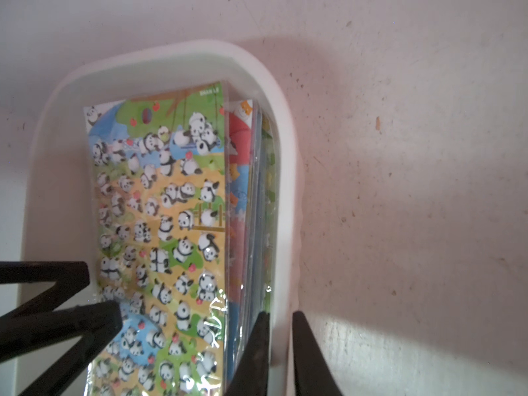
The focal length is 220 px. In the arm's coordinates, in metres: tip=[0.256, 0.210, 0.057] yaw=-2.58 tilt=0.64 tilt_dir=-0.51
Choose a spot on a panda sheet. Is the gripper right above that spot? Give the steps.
Panda sheet: at (157, 136)
Where the gripper would land: (308, 290)
Error right in the image ≈ -0.078 m
Error up in the image ≈ 0.086 m
Image right, in the arm's axes = (cos(yaw), sin(yaw)) = (cos(-2.58), sin(-2.58)) = (-0.846, -0.533)
Image up, in the arm's axes = (-sin(yaw), cos(yaw)) = (0.533, -0.846)
Move = error right × image right + error up × image up = -0.078 × (-0.846, -0.533) + 0.086 × (0.533, -0.846) = (0.112, -0.031) m
Goal = tip + move = (0.256, 0.210) + (0.112, -0.031) = (0.368, 0.179) m
Length of the move = √(0.112² + (-0.031)²) = 0.116 m
Lined up (within 0.02 m)? 0.116 ≥ 0.02, so no
